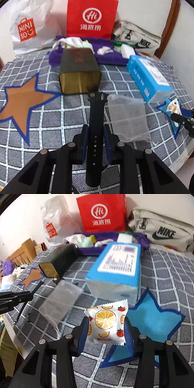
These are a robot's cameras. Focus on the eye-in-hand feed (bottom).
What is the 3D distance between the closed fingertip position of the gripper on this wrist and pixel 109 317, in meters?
0.02

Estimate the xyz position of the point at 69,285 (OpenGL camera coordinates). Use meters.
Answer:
(-0.072, 0.016, -0.232)

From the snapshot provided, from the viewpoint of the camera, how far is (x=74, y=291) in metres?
0.21

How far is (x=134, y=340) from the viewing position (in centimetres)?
6.6

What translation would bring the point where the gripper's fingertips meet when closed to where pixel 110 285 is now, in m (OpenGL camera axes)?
(0.007, 0.052, -0.014)

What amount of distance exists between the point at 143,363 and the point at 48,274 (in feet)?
1.04

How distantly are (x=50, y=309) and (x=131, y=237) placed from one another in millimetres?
318

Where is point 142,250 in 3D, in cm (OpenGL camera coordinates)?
(12.5, 11.7, -22.1)

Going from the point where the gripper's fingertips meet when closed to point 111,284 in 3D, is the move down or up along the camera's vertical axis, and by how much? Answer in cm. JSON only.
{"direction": "up", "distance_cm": 5.3}

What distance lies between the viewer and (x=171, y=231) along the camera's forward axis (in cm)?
23.7

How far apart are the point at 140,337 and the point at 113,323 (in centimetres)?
4.1

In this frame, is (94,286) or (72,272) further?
(72,272)

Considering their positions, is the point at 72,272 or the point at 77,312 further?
the point at 72,272

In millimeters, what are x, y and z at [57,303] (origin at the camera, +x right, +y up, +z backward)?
(-93, -29, -199)

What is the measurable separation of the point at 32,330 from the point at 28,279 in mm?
261

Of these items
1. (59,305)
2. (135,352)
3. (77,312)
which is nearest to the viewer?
(135,352)

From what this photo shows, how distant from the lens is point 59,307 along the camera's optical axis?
0.19 meters

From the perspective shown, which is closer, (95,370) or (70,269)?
(95,370)

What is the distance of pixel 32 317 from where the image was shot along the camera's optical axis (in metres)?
0.19

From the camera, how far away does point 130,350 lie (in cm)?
6.6

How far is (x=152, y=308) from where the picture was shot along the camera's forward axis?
146mm

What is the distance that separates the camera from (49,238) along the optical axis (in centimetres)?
45.3

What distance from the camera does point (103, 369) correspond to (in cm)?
9.9

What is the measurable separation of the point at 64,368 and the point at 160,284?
0.22 meters

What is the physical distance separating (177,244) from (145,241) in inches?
7.15

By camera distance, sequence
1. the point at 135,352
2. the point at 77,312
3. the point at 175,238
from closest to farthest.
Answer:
1. the point at 135,352
2. the point at 77,312
3. the point at 175,238

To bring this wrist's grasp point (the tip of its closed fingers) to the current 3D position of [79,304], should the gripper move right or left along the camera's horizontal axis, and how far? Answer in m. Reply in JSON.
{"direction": "left", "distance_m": 0.049}
